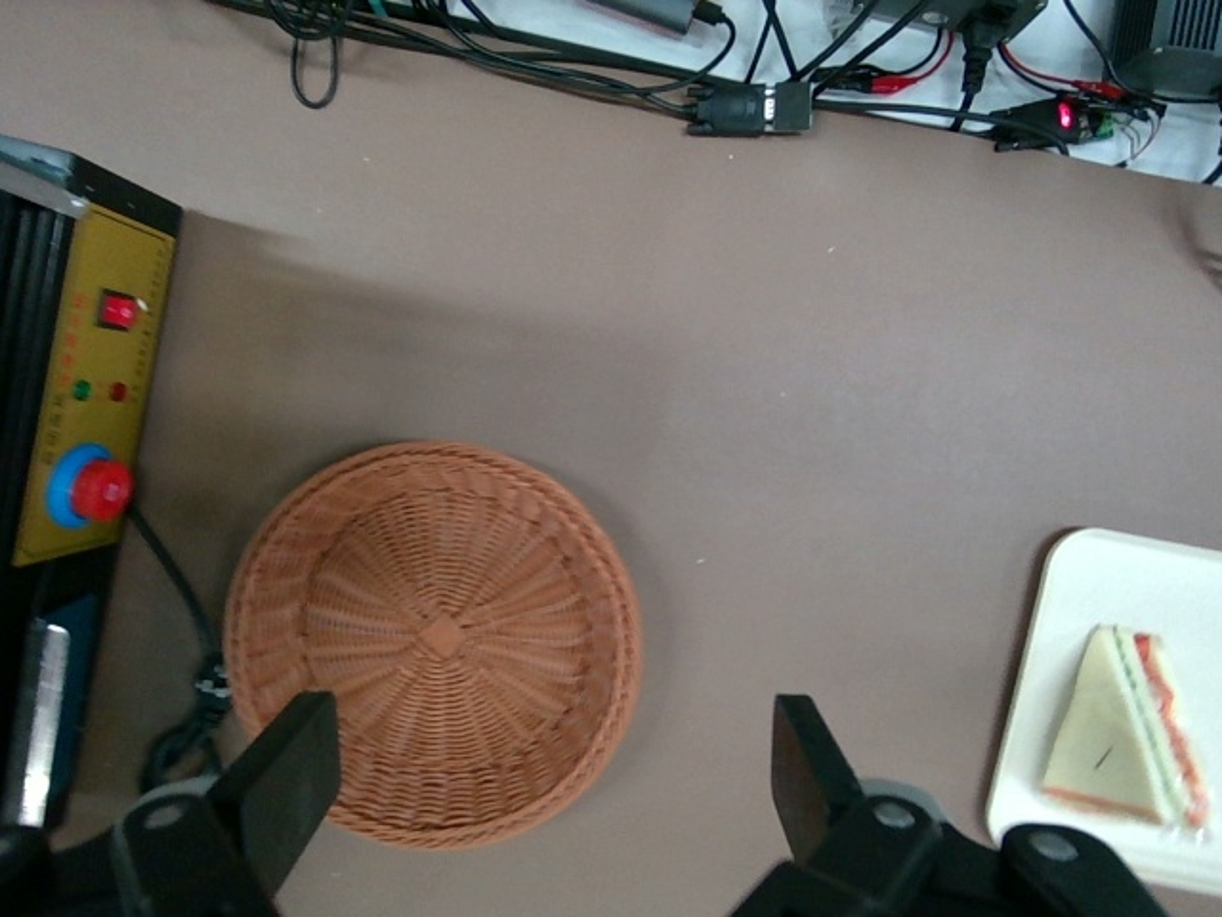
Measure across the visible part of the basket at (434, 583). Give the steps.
Physical size ~ 29.1 cm
Opposite edges: (296, 490), (579, 793)
Apparent size = sqrt((579 - 296)**2 + (793 - 490)**2) = 415 px
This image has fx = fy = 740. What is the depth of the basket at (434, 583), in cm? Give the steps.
Depth = focal length * physical size / apparent size = 740 * 29.1 / 415 = 51.9 cm
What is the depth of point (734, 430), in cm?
56.6
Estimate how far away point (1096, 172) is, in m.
0.55
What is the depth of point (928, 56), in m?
0.54
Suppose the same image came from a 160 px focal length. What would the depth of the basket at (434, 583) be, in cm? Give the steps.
Depth = focal length * physical size / apparent size = 160 * 29.1 / 415 = 11.2 cm
